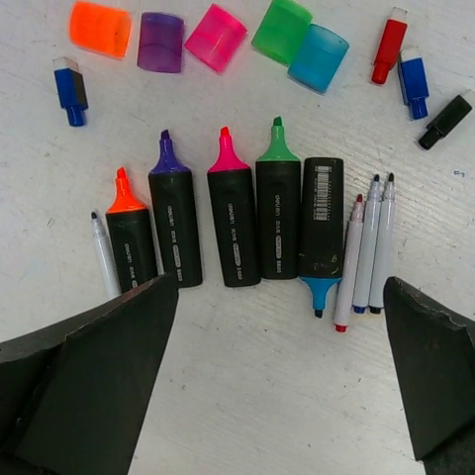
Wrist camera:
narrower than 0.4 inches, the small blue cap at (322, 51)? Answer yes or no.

No

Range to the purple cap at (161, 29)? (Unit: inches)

About 9.0 inches

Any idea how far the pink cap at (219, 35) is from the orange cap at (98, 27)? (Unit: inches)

About 3.0 inches

